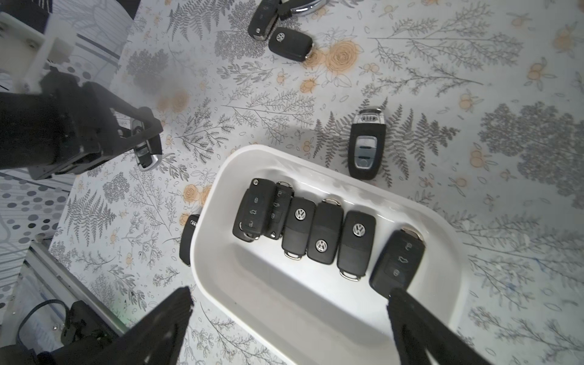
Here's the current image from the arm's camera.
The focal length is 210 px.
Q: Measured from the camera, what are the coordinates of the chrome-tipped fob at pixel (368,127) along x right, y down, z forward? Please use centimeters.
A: (9.1, -5.9, 23.6)
